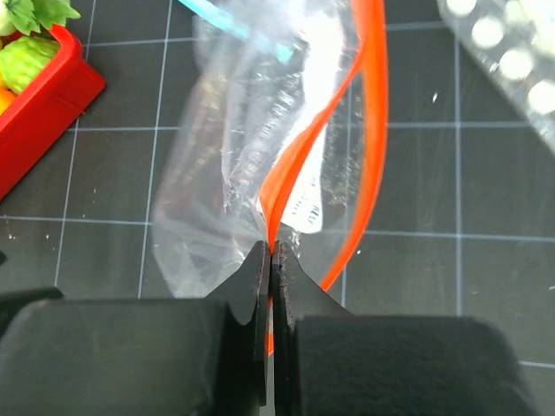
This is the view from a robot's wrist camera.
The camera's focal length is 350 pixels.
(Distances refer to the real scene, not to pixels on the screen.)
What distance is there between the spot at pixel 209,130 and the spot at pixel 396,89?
0.198 m
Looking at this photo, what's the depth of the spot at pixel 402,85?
0.347 m
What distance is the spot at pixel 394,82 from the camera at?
0.349 m
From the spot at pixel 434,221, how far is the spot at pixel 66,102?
0.397 m
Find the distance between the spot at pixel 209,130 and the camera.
0.374 m
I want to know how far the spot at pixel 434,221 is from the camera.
0.325 m
